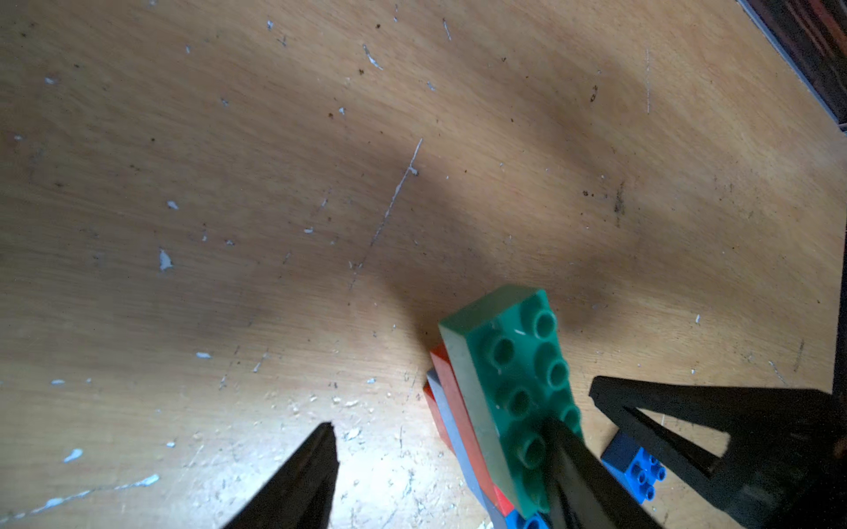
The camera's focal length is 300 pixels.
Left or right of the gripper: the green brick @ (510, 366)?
right
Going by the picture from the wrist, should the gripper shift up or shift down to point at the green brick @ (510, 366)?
up
